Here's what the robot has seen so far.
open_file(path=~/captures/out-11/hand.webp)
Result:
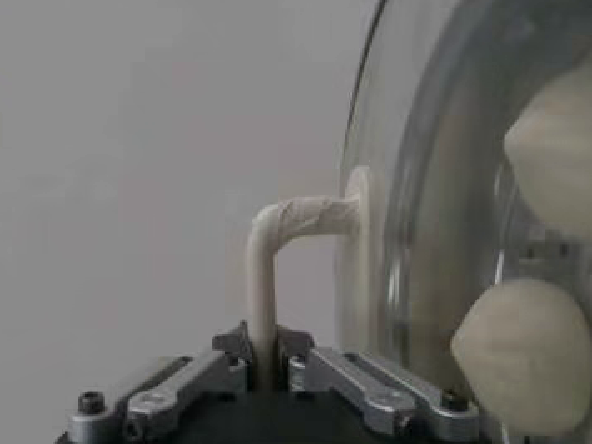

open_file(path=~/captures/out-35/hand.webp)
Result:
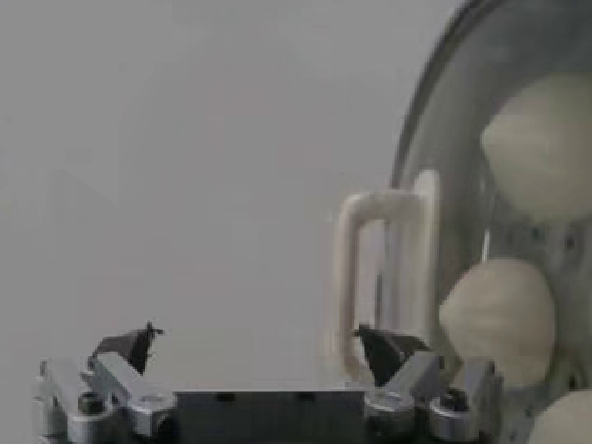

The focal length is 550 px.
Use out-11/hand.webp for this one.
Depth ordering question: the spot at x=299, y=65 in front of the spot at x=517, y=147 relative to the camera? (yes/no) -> No
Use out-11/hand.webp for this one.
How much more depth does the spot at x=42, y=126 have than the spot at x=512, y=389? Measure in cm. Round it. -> 25 centimetres
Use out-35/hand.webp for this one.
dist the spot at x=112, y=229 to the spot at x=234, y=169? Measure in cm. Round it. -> 15 centimetres
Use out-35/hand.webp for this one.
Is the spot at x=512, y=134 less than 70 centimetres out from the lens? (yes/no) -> Yes
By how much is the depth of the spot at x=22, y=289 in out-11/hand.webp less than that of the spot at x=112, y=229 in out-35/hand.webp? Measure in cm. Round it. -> 8 centimetres
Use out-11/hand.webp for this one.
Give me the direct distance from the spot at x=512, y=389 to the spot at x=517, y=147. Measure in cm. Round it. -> 11 centimetres
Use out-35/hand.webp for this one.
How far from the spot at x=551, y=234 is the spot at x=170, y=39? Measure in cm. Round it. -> 47 centimetres
